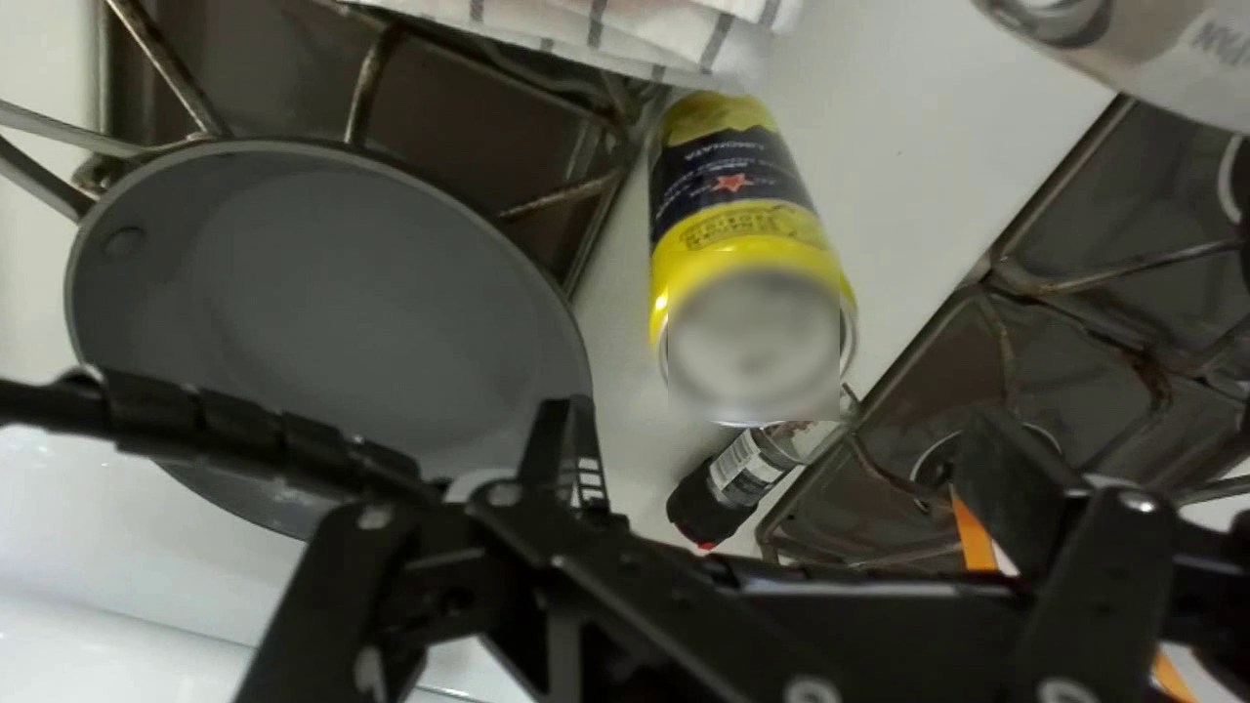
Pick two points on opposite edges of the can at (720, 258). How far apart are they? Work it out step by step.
Actual span ≈ 5.2 cm
Opposite edges: (652, 258), (837, 260)
Span in pixels = √((837 − 652)² + (260 − 258)²) = 185 px
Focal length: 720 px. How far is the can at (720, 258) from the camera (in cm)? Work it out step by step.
Distance from the camera = focal length × actual span ÷ span in pixels = 720 × 5.2 ÷ 185 = 20.2 cm
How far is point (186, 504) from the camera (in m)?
0.450
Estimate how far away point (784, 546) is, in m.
0.461
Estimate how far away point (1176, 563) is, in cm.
9.7
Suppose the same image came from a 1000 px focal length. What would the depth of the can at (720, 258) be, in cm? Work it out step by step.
Distance from the camera = focal length × actual span ÷ span in pixels = 1000 × 5.2 ÷ 185 = 28.1 cm
